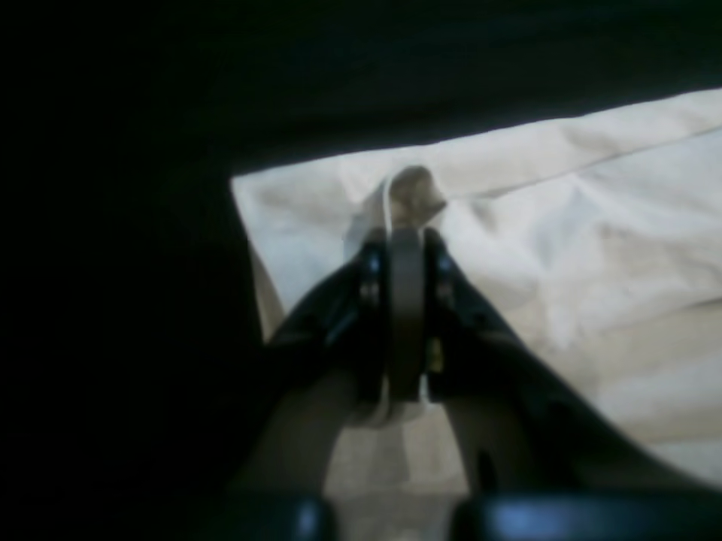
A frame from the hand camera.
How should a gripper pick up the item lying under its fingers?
Pinch a raised fold and lift gently.
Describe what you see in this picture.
Dark gripper fingers reach over a pale, wrinkled piece of fabric set against a very dark background.
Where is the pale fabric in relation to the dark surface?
The pale fabric is lying on the dark surface.
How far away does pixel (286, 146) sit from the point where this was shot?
15.8 centimetres
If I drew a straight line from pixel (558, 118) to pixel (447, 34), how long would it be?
5.2 centimetres
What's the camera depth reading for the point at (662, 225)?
13.9 centimetres
